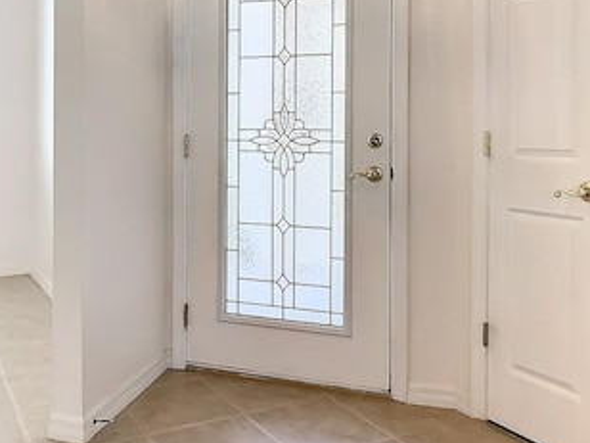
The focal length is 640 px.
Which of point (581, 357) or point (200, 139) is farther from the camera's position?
point (200, 139)

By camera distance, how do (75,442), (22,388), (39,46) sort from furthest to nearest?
1. (39,46)
2. (22,388)
3. (75,442)

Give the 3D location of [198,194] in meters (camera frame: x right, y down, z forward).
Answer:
(-0.45, -0.13, 2.95)

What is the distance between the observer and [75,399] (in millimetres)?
2355

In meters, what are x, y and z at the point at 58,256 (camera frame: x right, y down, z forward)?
(-0.88, 0.13, 2.31)

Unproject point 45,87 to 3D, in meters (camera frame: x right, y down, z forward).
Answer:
(-1.81, -0.96, 4.36)

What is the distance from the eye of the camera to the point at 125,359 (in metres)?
2.69

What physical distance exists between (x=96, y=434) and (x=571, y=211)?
1.86 meters

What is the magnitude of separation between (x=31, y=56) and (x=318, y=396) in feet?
11.2

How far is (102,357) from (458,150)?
5.31ft

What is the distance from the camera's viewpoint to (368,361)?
9.53 ft

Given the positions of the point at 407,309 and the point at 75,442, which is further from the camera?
the point at 407,309

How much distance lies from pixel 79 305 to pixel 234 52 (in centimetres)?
129

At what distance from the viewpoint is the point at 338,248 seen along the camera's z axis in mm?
2866

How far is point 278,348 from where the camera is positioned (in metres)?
2.99

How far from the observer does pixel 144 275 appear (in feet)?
9.22

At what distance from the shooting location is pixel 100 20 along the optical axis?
2272 mm

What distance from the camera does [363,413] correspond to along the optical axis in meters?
2.76

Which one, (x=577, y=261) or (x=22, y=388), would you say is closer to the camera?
(x=577, y=261)

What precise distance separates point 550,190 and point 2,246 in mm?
3915

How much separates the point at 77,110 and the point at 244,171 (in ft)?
2.96

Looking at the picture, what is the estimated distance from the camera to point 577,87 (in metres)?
2.27

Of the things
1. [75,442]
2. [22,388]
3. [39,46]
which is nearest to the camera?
[75,442]
